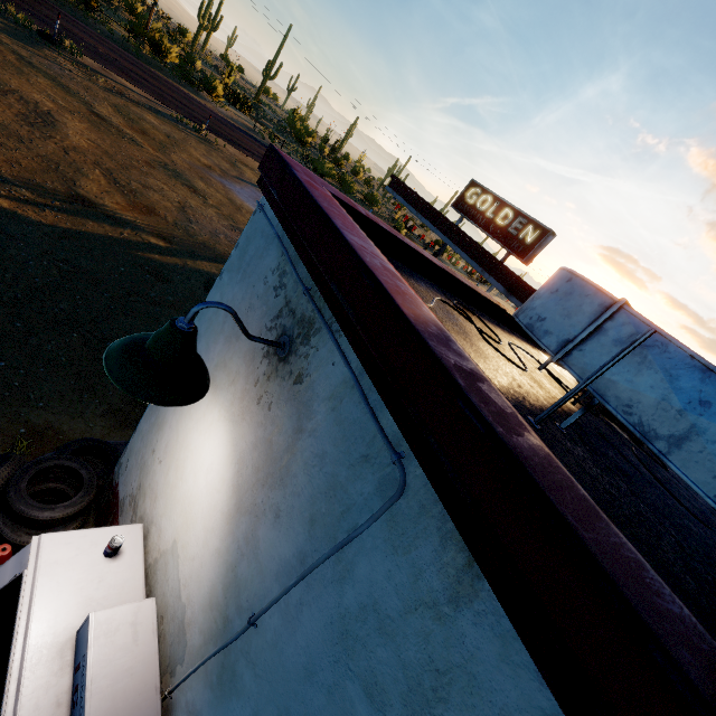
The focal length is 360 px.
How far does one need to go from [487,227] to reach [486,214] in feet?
2.33

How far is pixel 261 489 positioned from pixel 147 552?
164 centimetres

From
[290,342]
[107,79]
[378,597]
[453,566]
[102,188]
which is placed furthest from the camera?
[107,79]

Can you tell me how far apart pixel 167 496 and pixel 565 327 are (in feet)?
9.37

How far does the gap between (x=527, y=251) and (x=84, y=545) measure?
16.1 metres

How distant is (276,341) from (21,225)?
8163mm

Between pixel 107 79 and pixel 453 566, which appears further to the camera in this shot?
pixel 107 79

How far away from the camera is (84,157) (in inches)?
404

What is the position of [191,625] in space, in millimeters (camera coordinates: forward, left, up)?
(2006, 931, -1501)

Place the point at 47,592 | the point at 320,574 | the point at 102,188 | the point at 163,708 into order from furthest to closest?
the point at 102,188 > the point at 47,592 > the point at 163,708 > the point at 320,574

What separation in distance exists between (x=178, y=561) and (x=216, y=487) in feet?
2.09

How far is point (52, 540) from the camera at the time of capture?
7.94 feet

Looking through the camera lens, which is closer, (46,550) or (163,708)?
(163,708)

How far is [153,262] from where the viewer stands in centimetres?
860

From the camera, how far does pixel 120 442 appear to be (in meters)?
4.75

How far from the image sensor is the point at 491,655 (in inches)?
35.9

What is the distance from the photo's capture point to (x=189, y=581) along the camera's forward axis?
2.13m

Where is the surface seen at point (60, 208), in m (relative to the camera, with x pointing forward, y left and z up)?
(7.96, 6.61, 3.32)

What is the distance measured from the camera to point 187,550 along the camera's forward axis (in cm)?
223

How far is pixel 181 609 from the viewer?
213 centimetres

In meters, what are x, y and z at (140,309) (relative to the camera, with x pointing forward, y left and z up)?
(7.12, 4.33, 0.97)

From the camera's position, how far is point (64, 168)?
9188 millimetres

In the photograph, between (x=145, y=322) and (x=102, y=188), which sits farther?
(x=102, y=188)
